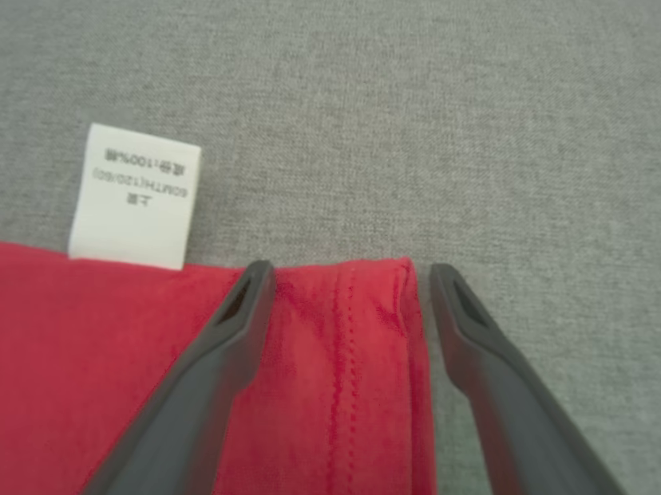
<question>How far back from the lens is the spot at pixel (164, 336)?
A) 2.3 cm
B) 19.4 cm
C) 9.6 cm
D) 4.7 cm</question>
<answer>C)</answer>
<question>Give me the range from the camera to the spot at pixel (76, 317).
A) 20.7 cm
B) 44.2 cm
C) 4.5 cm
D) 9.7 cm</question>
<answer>D)</answer>
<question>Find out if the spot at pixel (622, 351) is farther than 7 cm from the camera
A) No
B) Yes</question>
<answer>B)</answer>
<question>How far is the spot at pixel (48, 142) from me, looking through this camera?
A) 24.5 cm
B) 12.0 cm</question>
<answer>B)</answer>
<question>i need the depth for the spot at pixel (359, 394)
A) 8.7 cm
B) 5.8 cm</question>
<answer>A)</answer>
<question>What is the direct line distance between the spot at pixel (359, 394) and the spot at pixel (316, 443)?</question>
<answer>1.4 cm.</answer>
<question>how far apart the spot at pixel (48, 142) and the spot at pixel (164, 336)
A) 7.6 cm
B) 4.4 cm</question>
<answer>A)</answer>
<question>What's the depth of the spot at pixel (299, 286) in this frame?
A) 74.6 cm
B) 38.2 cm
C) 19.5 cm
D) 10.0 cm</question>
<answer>D)</answer>
